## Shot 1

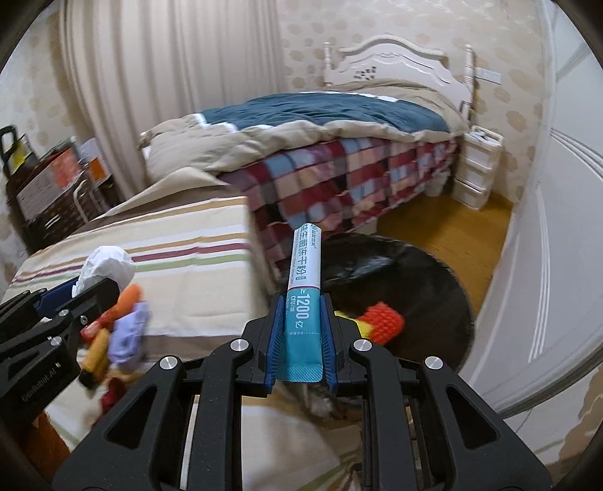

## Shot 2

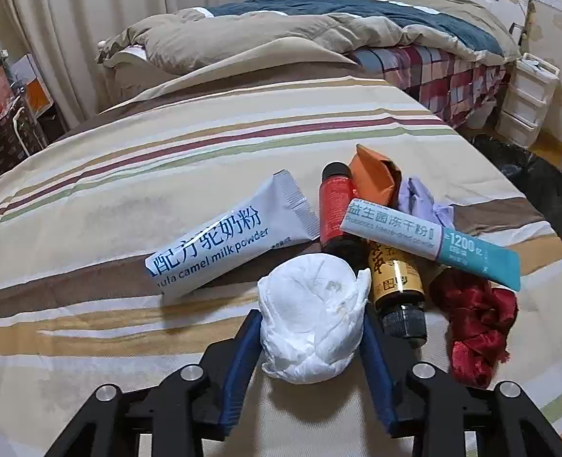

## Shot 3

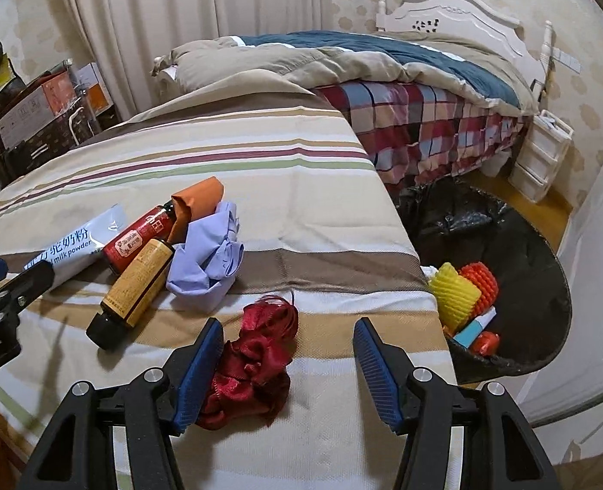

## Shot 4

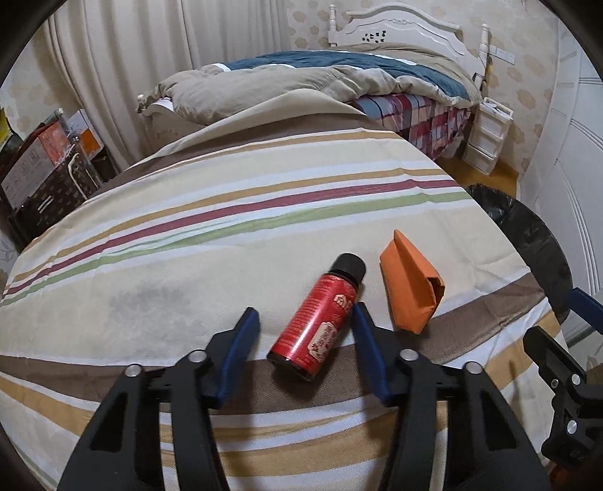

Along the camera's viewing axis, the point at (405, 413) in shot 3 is 6.0cm out.
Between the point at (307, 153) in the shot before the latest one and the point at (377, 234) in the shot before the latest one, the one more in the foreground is the point at (377, 234) in the shot before the latest one.
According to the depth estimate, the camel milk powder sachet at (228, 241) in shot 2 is 13.9cm from the camera.
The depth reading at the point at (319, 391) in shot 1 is 20.2cm.
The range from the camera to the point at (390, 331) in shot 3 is 12.2cm.
